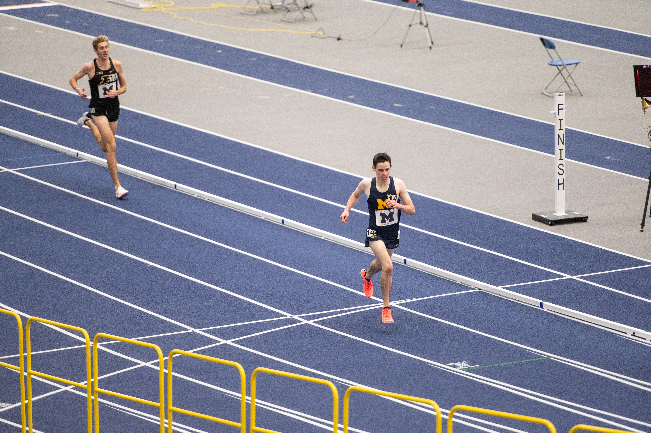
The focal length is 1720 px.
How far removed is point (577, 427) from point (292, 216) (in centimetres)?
1508

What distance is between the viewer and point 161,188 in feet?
88.6

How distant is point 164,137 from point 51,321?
47.7 ft

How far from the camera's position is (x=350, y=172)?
2847 cm

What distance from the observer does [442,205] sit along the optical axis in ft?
84.7

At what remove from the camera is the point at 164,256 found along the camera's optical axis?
2211 centimetres

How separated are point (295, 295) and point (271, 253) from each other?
2517 millimetres

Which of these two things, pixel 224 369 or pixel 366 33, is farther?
pixel 366 33

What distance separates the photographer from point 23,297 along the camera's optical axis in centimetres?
1948

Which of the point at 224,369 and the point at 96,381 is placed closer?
the point at 96,381

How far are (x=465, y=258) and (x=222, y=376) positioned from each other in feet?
21.5

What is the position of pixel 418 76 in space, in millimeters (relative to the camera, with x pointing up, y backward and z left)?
(3170, -39000, -2096)

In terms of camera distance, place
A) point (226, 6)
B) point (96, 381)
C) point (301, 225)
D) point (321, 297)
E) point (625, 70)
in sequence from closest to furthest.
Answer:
1. point (96, 381)
2. point (321, 297)
3. point (301, 225)
4. point (625, 70)
5. point (226, 6)

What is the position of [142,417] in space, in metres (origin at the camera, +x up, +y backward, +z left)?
(-1.74, -14.88, 1.58)

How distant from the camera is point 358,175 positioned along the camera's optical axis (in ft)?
92.3

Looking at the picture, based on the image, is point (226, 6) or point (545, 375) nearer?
point (545, 375)

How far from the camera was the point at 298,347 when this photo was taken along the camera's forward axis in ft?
57.5

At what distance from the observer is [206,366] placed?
16.8 metres

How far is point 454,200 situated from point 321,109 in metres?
8.96

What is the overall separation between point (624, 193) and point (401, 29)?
21.2m

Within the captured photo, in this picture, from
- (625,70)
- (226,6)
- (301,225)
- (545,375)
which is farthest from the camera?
(226,6)

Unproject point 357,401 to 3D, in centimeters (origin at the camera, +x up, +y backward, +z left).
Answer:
(-166, -1542, -29)

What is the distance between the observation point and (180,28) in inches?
1836
